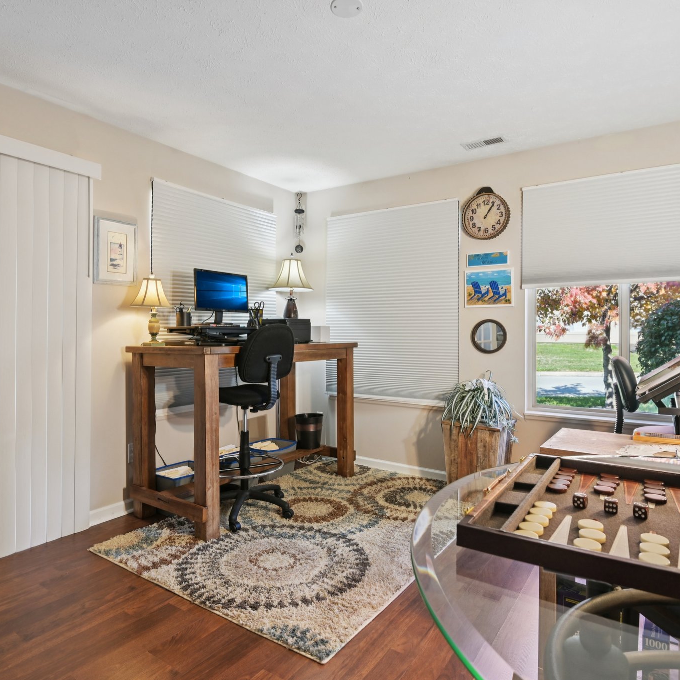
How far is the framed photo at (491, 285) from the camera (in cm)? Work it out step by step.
Edge pixels: (465, 287), (512, 287)
Real span: about 34.2 cm
Span in pixels = 512 - 465 = 47 px
Focal length: about 450 px
Depth = focal length * real span / span in pixels = 450 * 34.2 / 47 = 327.4 cm
